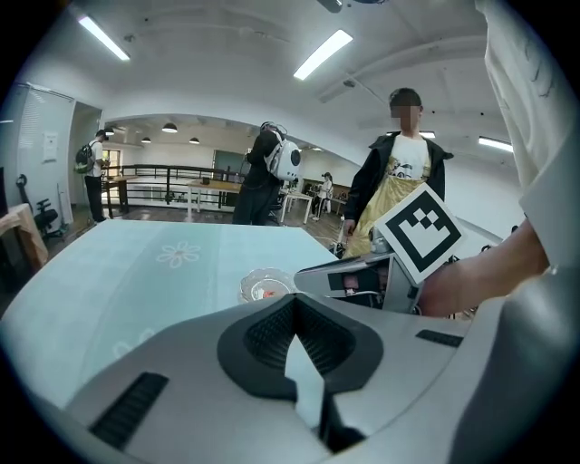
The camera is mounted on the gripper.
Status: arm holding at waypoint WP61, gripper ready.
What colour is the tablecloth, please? Pale blue-green.
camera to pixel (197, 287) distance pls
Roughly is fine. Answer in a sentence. Its depth is about 29 cm.
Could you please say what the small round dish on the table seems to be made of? It seems to be made of clear glass or clear plastic.
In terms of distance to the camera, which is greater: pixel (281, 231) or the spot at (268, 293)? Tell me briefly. Pixel (281, 231).
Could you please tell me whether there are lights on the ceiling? Yes, there are.
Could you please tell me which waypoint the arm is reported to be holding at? The arm is reported to be holding at waypoint WP61.
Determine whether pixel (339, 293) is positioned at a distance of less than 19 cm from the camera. yes
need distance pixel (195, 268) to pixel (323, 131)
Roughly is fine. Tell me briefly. 399 cm or so.
